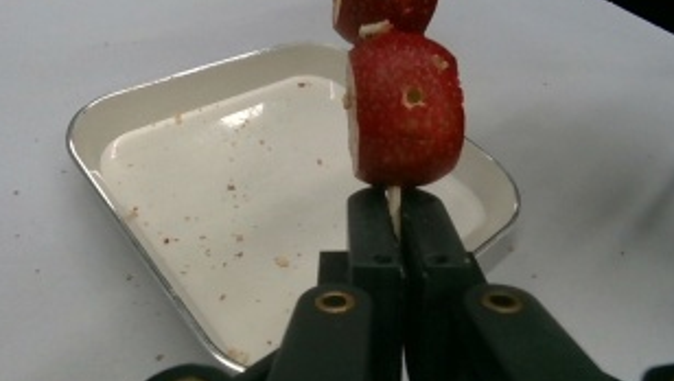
At what distance from the camera does the thin wooden skewer at 394,209 appear (cm)? Leave out the unit. -> 8.5
Which is the closer of the two, pixel 329,154 or pixel 430,347? -> pixel 430,347
Which is closer to the camera if you compare pixel 440,36 and pixel 602,22? -> pixel 440,36
How far away from the viewer does pixel 565,259 sit (cm)? Leave out the unit. -> 21.0
How much farther from the viewer is pixel 200,128 than pixel 578,307 (cm)? Leave out the unit. -> 3.0
